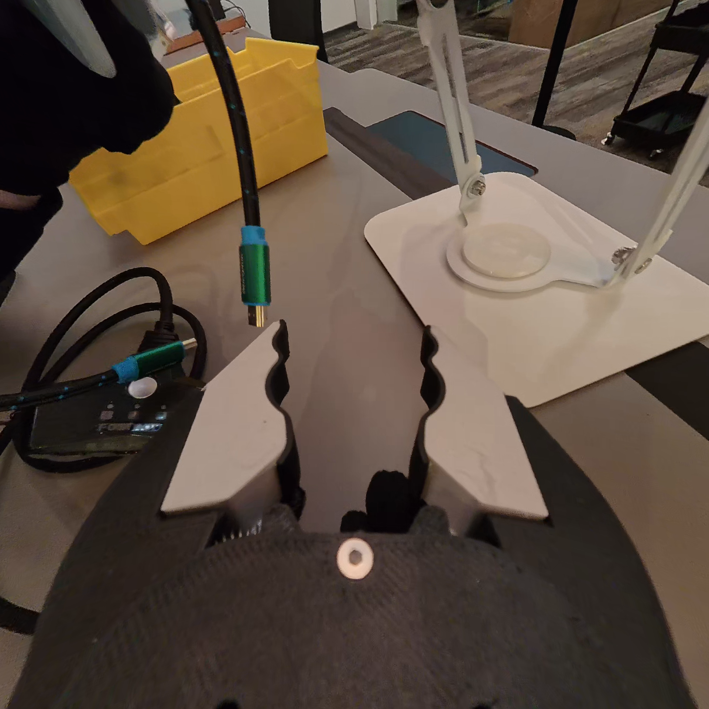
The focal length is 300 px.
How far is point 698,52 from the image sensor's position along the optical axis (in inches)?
42.81

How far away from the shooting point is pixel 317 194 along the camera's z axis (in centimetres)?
35.2

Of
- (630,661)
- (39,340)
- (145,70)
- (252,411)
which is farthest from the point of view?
(39,340)

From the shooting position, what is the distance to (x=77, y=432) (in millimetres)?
159

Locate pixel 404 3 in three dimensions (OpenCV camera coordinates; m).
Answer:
(0.657, -4.569, 3.876)

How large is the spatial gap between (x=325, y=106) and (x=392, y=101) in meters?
0.124

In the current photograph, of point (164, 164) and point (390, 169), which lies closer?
point (164, 164)

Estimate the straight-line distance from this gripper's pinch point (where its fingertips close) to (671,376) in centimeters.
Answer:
17.8

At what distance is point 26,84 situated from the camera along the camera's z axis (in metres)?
0.139

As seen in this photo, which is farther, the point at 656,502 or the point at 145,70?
the point at 145,70

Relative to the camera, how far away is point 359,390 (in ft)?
0.643

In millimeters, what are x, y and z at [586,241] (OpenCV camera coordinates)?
(177, -86, 227)

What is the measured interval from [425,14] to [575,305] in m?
0.191

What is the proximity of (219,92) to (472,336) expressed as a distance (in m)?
0.340

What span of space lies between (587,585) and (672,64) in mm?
3209

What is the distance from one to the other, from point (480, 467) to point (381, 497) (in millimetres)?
103

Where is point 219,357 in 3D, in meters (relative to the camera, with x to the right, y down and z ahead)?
(-0.106, 0.002, 0.235)

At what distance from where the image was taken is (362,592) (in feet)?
0.150

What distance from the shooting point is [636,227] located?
23.1 centimetres

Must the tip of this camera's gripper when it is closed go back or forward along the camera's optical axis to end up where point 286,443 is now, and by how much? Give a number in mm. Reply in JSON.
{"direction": "back", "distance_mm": 78}

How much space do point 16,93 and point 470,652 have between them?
26.4cm

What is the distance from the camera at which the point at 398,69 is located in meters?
2.745

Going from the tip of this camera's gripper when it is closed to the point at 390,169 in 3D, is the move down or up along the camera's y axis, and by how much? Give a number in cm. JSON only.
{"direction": "up", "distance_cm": 20.5}

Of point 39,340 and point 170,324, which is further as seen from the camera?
point 39,340

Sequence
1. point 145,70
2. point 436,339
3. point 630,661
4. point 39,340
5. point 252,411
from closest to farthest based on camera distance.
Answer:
point 630,661
point 252,411
point 436,339
point 145,70
point 39,340

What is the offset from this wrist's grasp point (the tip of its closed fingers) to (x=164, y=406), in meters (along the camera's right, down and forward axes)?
(-0.114, 0.046, 0.026)

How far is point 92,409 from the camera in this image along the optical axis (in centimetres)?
16.7
